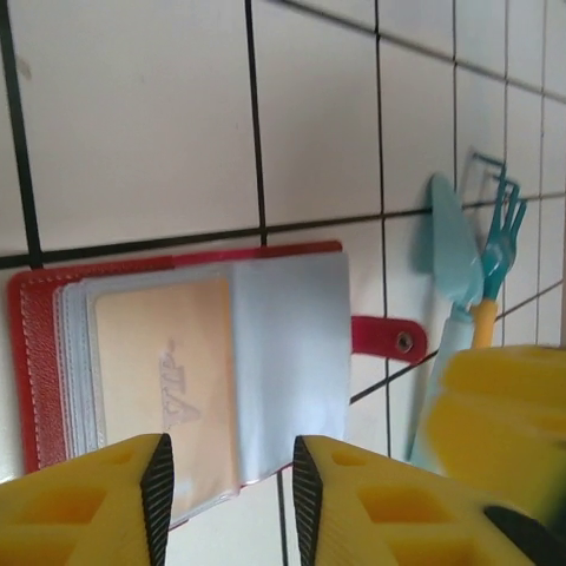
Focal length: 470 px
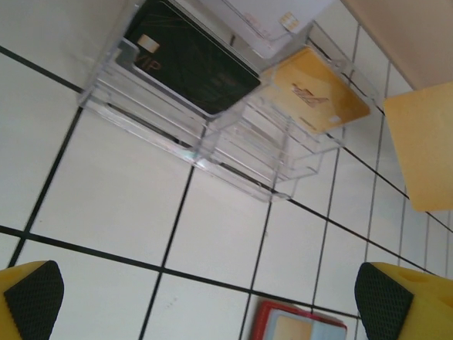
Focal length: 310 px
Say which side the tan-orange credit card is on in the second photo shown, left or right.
right

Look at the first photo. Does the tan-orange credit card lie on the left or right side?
left

